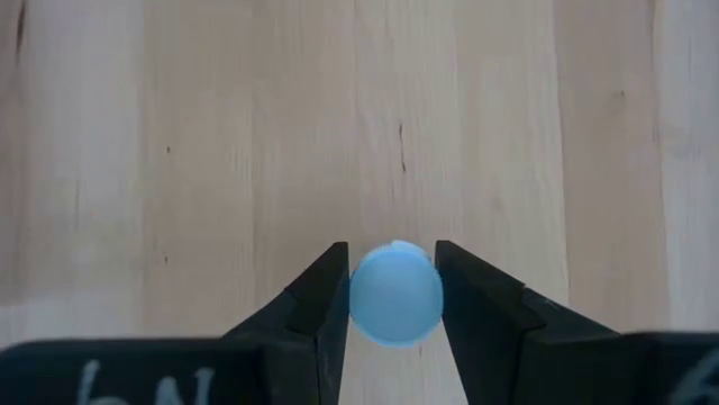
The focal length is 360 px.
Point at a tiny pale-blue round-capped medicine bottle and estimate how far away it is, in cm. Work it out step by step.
Location: (396, 294)
Edge pixels: (396, 240), (396, 347)
Span in the image = 347 − 240 = 107 px
Physical span ≈ 2.8 cm
Distance from the camera = focal length × physical span / span in the image = 360 × 2.8 / 107 = 9.4 cm
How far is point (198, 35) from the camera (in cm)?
16.0
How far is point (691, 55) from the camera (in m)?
0.173
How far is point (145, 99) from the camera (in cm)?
15.7
